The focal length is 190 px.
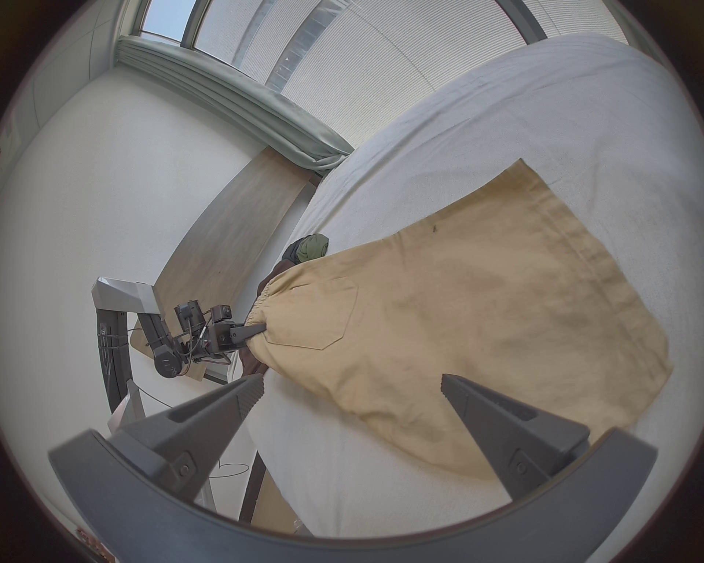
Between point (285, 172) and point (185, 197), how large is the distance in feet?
2.143

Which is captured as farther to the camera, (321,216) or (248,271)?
(248,271)

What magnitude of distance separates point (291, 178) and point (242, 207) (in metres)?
0.414

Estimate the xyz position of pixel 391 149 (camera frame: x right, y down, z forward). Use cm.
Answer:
(12.2, -40.6, 50.4)

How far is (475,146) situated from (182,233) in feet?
3.917

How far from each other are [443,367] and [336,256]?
23.7cm

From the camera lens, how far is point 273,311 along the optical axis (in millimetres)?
314

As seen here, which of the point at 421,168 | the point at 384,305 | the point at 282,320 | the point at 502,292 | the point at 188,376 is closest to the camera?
the point at 502,292

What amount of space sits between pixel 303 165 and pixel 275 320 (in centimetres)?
123.1

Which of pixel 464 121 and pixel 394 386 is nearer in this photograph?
pixel 394 386

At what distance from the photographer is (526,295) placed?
0.120 meters

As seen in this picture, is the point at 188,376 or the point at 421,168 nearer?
the point at 421,168

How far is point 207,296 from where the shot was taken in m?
0.769

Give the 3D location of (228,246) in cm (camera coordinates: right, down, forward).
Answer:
(-63.7, -18.7, 87.0)

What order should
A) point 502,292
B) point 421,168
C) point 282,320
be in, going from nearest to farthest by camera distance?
point 502,292 → point 282,320 → point 421,168

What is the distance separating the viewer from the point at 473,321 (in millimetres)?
144

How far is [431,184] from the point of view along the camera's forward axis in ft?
0.962

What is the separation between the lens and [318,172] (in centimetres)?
123.5

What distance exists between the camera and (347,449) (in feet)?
0.563

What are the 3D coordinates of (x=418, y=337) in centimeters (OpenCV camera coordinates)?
(6.5, 5.4, 17.6)

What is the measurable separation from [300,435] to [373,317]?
21.9 cm

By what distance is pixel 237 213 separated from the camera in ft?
3.038

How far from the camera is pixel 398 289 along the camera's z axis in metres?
0.217
